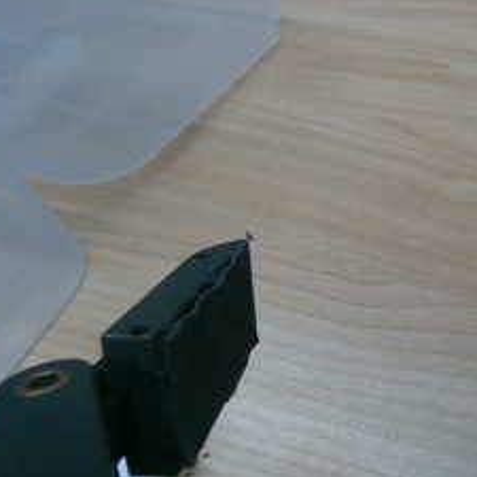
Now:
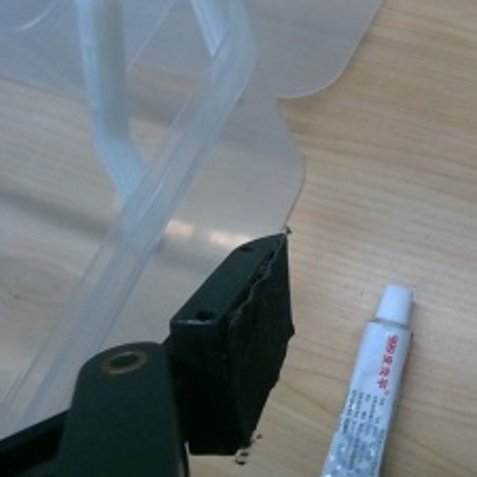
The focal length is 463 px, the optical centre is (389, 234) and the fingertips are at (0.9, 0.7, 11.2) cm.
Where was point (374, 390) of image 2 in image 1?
out of view
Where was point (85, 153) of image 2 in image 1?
out of view
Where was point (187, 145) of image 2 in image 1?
out of view
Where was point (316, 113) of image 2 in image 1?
[120, 207]
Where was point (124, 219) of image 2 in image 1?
out of view
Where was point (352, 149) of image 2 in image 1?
[154, 248]
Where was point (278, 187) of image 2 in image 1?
[41, 296]
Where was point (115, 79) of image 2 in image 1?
out of view
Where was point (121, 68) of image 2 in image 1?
out of view
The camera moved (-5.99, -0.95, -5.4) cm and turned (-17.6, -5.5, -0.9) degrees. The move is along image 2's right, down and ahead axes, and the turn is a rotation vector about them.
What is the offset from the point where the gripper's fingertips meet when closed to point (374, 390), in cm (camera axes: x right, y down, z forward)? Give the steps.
Match in image 1: out of view, so can't triangulate
Depth by eye ≈ 18.9 cm
Right of the camera = (x − centre x) × depth ÷ focal length = (374 − 389) × 18.9 ÷ 463 = -0.6 cm
Down from the camera = (y − centre y) × depth ÷ focal length = (390 − 234) × 18.9 ÷ 463 = 6.4 cm
Offset = (right, down, depth) − fingertips = (-0.6, 6.4, 18.9) − (0.9, 0.7, 11.2) = (-1.5, 5.7, 7.7) cm
Between the fingers? no
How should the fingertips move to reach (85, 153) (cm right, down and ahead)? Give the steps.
Match in image 1: out of view, so can't triangulate
Depth by eye ≈ 26.6 cm
Right of the camera = (x − centre x) × depth ÷ focal length = (85 − 389) × 26.6 ÷ 463 = -17.5 cm
Down from the camera = (y − centre y) × depth ÷ focal length = (153 − 234) × 26.6 ÷ 463 = -4.7 cm
Offset = (right, down, depth) − fingertips = (-17.5, -4.7, 26.6) − (0.9, 0.7, 11.2) = (-18.4, -5.4, 15.4) cm
Between the fingers? no
